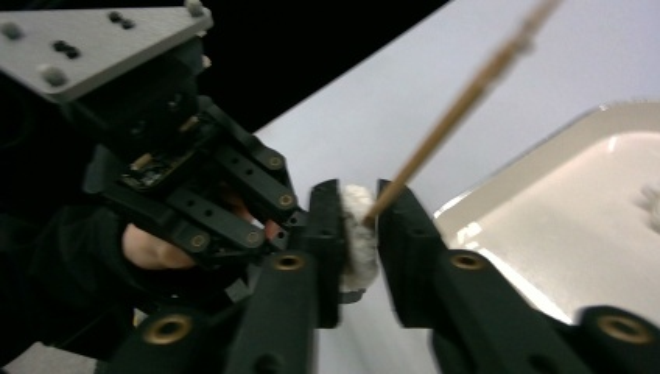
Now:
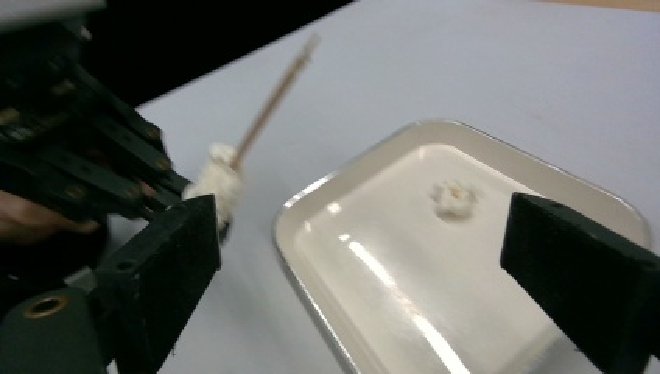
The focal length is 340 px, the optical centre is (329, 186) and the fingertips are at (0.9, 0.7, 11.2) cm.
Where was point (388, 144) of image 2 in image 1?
[558, 139]
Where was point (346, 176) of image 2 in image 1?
[495, 187]
